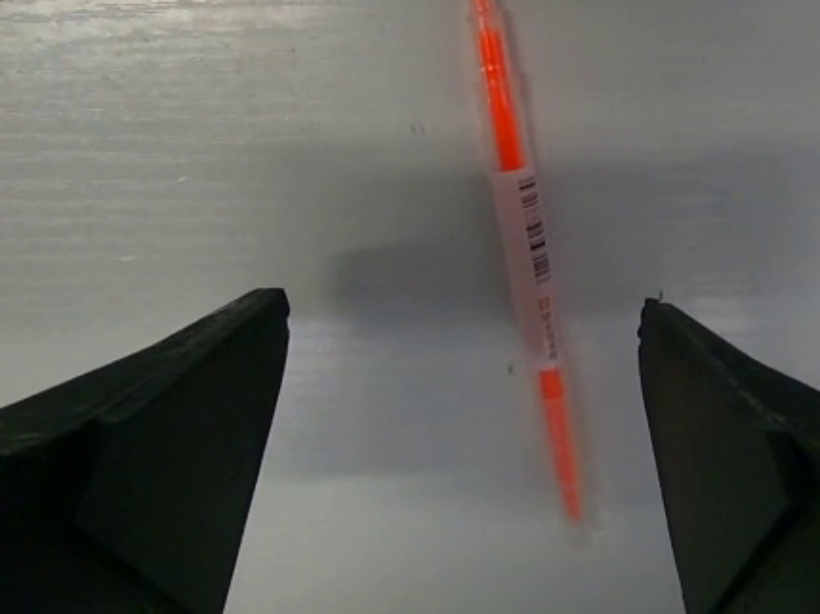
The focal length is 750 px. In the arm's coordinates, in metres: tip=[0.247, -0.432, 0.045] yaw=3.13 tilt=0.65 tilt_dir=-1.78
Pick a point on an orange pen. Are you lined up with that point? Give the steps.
Orange pen: at (515, 185)
Where the gripper would land, going straight down: (447, 275)
Offset right in the image ≈ 0.016 m
Offset up in the image ≈ 0.021 m
Image right, in the arm's axes = (cos(yaw), sin(yaw)) = (cos(3.13), sin(3.13)) = (-1.000, 0.012)
Image up, in the arm's axes = (-sin(yaw), cos(yaw)) = (-0.012, -1.000)
Move = offset right × image right + offset up × image up = 0.016 × (-1.000, 0.012) + 0.021 × (-0.012, -1.000) = (-0.016, -0.021) m
Target = tip + move = (0.247, -0.432) + (-0.016, -0.021) = (0.231, -0.453) m
Distance to move = √((-0.016)² + (-0.021)²) = 0.026 m
Lined up (within 0.02 m)? 0.026 ≥ 0.02, so no
